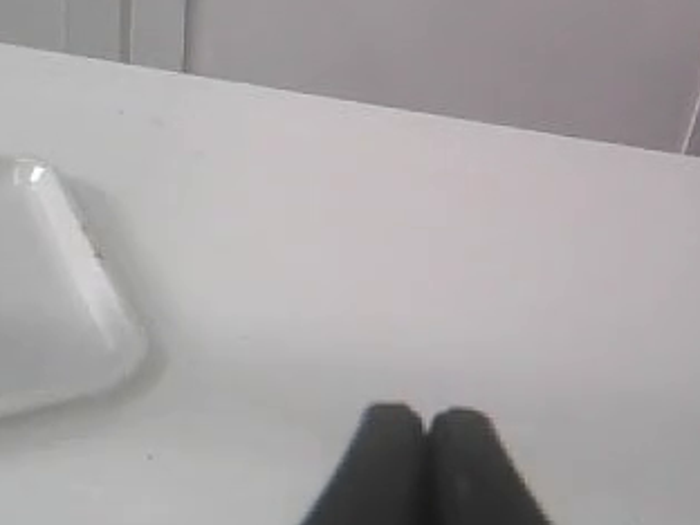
range to the spot at x=541, y=41 - 1106 mm
depth of the spot at x=79, y=1 - 1159 mm
range to the spot at x=564, y=79 - 1127 mm
which farther the spot at x=176, y=391 or the spot at x=505, y=70 - The spot at x=505, y=70
Euclidean the spot at x=176, y=391–the spot at x=584, y=297 - 214 mm
shallower of the spot at x=584, y=297 and the spot at x=579, y=416 - The spot at x=579, y=416
